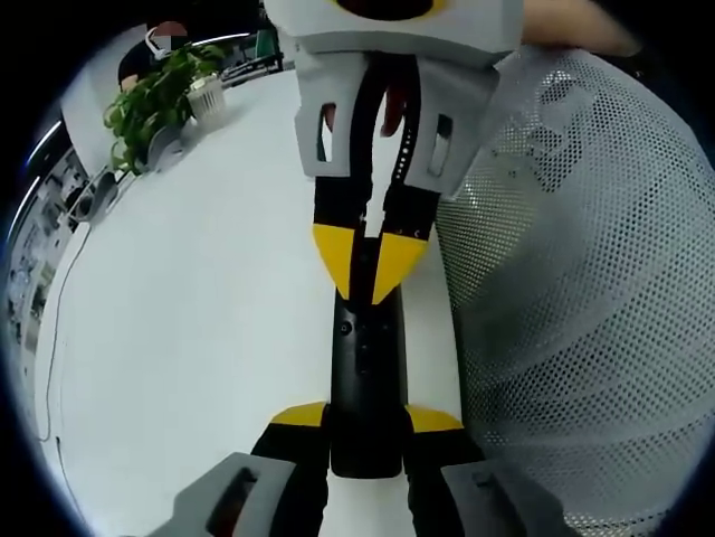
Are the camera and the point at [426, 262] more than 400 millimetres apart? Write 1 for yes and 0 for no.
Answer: 0
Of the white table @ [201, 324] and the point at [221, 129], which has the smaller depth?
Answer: white table @ [201, 324]
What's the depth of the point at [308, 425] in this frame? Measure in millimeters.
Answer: 81
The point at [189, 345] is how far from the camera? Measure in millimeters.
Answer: 139
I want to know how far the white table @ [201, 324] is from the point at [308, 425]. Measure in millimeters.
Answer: 128
